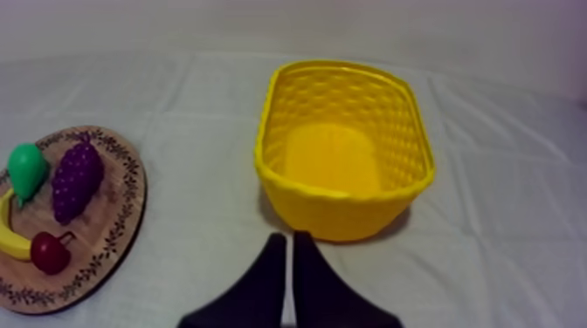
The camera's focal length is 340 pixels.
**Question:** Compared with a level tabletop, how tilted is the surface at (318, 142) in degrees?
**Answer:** About 1°

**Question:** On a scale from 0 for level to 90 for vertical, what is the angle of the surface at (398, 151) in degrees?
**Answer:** About 74°

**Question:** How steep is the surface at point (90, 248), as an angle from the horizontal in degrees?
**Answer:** About 12°

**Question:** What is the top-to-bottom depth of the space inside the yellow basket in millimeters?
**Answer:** About 106 millimeters

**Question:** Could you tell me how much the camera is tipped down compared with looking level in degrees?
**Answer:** About 50°

